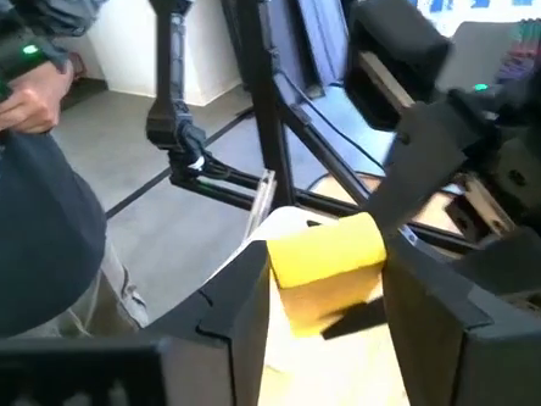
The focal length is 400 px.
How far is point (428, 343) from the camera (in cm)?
7.2
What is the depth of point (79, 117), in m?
3.469
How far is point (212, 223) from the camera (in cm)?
205.7
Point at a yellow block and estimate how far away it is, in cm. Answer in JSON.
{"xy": [327, 260], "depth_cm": 9.7}
